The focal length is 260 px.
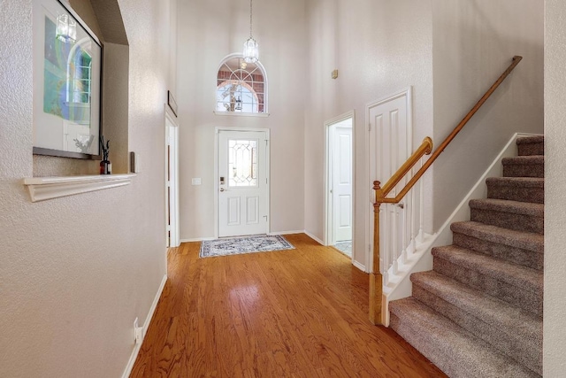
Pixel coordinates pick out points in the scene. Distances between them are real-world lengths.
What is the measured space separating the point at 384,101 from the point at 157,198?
261 centimetres

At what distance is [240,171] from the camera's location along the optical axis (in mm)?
4867

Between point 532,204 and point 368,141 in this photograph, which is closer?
point 532,204

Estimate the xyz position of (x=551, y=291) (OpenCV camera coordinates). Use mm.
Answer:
(1103, 422, 1076)

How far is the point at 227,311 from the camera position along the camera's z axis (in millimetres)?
2357

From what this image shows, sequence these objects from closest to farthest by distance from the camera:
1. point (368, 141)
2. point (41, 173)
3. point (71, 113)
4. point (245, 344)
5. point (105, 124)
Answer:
point (41, 173)
point (71, 113)
point (105, 124)
point (245, 344)
point (368, 141)

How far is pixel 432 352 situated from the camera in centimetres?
171

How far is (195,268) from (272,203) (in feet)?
6.72

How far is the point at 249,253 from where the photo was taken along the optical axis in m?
3.99

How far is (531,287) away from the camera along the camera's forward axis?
1552mm

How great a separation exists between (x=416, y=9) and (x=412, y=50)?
36 centimetres

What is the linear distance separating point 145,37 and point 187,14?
3.04 meters

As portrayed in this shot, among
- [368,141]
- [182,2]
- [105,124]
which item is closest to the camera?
[105,124]

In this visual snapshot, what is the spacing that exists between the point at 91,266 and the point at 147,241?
1073mm

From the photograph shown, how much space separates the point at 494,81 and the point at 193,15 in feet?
14.9

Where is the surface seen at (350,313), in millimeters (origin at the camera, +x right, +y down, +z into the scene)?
(594, 1094, 2299)

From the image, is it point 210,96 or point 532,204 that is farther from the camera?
point 210,96

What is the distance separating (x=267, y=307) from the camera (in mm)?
2412

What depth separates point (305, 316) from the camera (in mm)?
2262

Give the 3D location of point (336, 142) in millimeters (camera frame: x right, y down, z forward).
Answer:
(894, -768, 4375)

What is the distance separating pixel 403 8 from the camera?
2.60 metres

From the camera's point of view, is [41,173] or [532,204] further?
[532,204]

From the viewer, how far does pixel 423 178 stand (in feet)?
7.89
